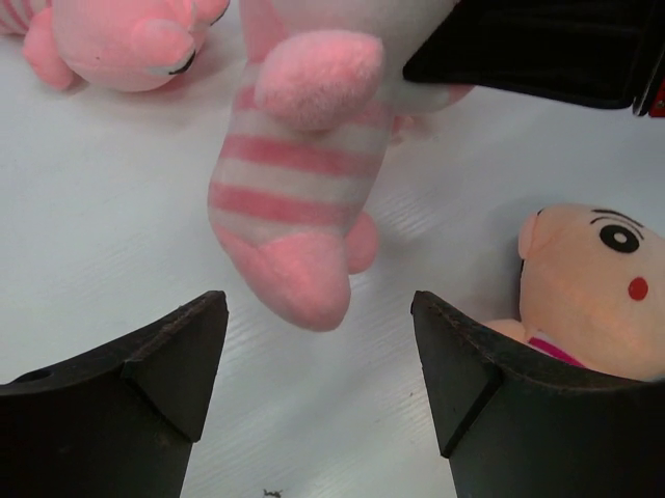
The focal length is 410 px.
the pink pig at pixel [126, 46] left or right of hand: left
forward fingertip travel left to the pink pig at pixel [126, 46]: 0.190 meters
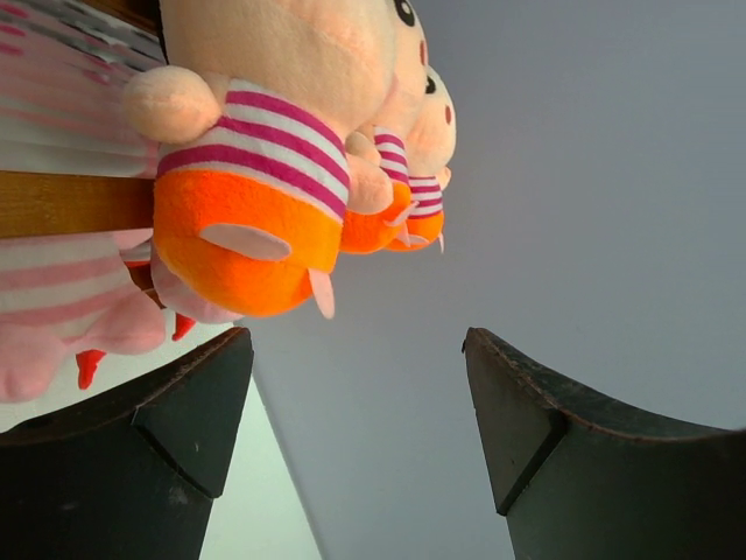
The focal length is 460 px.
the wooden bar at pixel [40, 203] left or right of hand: left
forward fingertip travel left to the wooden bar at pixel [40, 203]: 0.027 meters
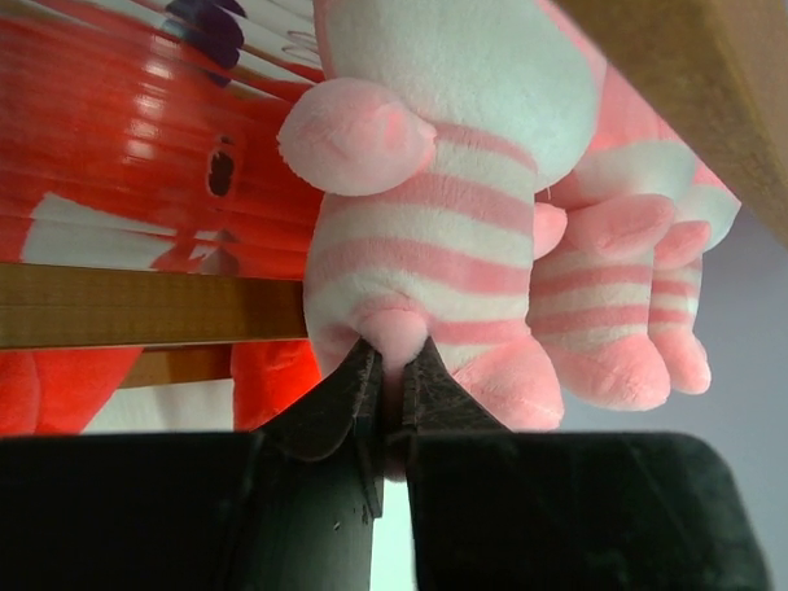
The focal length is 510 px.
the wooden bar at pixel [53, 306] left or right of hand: left
